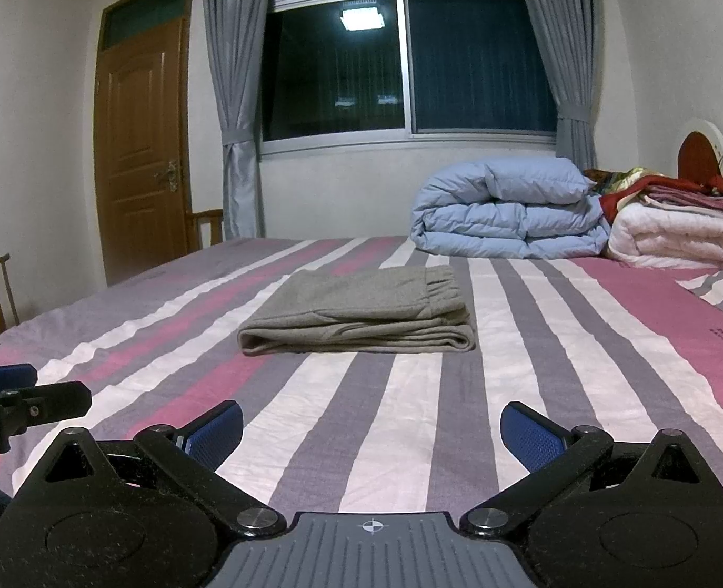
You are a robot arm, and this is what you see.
[request] Would you say point <95, 357> sits under 0.7 meters away from the camera? (Y/N)
[reply] Y.
[request] Quick one: depth of point <218, 137>? Tell me briefly.
[reply] The estimated depth of point <218, 137> from the camera is 1.90 meters.
[request] Distance of point <336, 105> from the lens? Tell me briefly.
[reply] Point <336, 105> sits 1.90 meters from the camera.
